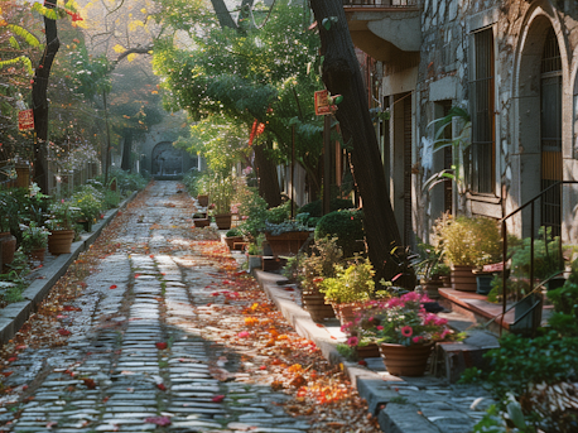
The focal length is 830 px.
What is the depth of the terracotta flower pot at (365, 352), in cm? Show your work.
Edge pixels: (356, 352), (378, 349)
Physical span ≈ 20.0 cm
Apparent span = sqrt((378 - 356)^2 + (352 - 349)^2) = 22 px
Distance = focal length * physical span / apparent span = 830 * 20.0 / 22 = 754.5 cm
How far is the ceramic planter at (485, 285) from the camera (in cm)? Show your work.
Edge pixels: (485, 272), (485, 295)
Physical span ≈ 23.5 cm
Apparent span = 295 - 272 = 23 px
Distance = focal length * physical span / apparent span = 830 * 23.5 / 23 = 848.0 cm
